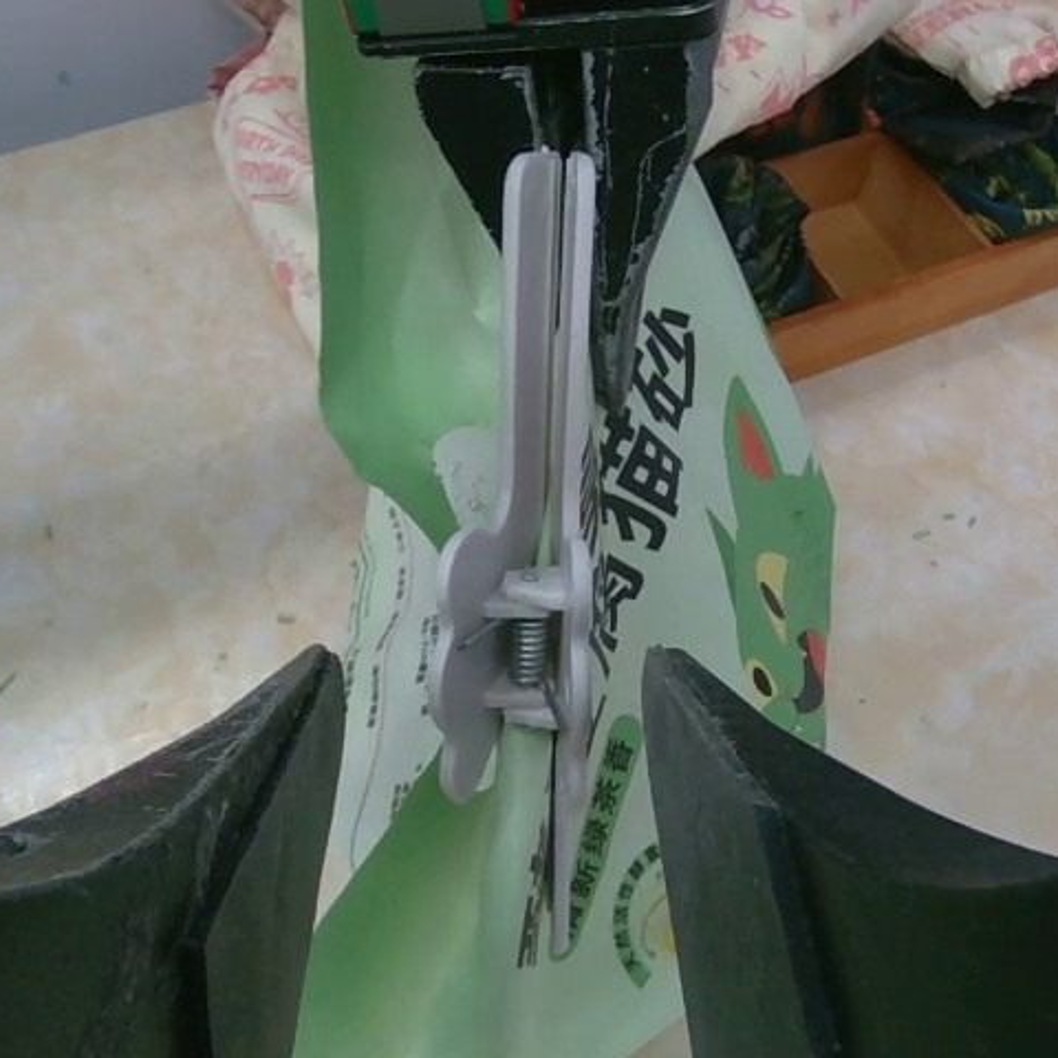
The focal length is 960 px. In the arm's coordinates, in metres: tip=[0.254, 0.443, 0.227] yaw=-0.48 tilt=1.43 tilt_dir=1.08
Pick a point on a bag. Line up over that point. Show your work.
Bag: at (715, 508)
Spot straight below the gripper: (491, 714)
Gap right in the image ≈ 0.059 m
Gap up in the image ≈ 0.075 m
Image right, in the arm's axes = (cos(yaw), sin(yaw)) = (cos(-0.48), sin(-0.48)) = (0.887, -0.462)
Image up, in the arm's axes = (-sin(yaw), cos(yaw)) = (0.462, 0.887)
Move = gap right · image right + gap up · image up = 0.059 · (0.887, -0.462) + 0.075 · (0.462, 0.887) = (0.087, 0.039) m
Goal = tip + move = (0.254, 0.443) + (0.087, 0.039) = (0.341, 0.482) m
Length of the move = √(0.087² + 0.039²) = 0.095 m
Lined up before the move (within 0.02 m)? 0.095 ≥ 0.02, so no
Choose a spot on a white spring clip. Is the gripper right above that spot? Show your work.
White spring clip: at (534, 552)
Spot straight below the gripper: (491, 714)
Gap right in the image ≈ 0.005 m
Gap up in the image ≈ 0.024 m
Image right, in the arm's axes = (cos(yaw), sin(yaw)) = (cos(-0.48), sin(-0.48)) = (0.887, -0.462)
Image up, in the arm's axes = (-sin(yaw), cos(yaw)) = (0.462, 0.887)
Move = gap right · image right + gap up · image up = 0.005 · (0.887, -0.462) + 0.024 · (0.462, 0.887) = (0.016, 0.019) m
Goal = tip + move = (0.254, 0.443) + (0.016, 0.019) = (0.270, 0.462) m
Length of the move = √(0.016² + 0.019²) = 0.025 m
Lined up (within 0.02 m)? 0.025 ≥ 0.02, so no
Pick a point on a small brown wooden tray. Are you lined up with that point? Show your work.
Small brown wooden tray: at (935, 243)
Spot straight below the gripper: (491, 714)
Gap right in the image ≈ 0.219 m
Gap up in the image ≈ 0.302 m
Image right, in the arm's axes = (cos(yaw), sin(yaw)) = (cos(-0.48), sin(-0.48)) = (0.887, -0.462)
Image up, in the arm's axes = (-sin(yaw), cos(yaw)) = (0.462, 0.887)
Move = gap right · image right + gap up · image up = 0.219 · (0.887, -0.462) + 0.302 · (0.462, 0.887) = (0.334, 0.167) m
Goal = tip + move = (0.254, 0.443) + (0.334, 0.167) = (0.588, 0.610) m
Length of the move = √(0.334² + 0.167²) = 0.373 m
Lined up (within 0.02 m)? 0.373 ≥ 0.02, so no
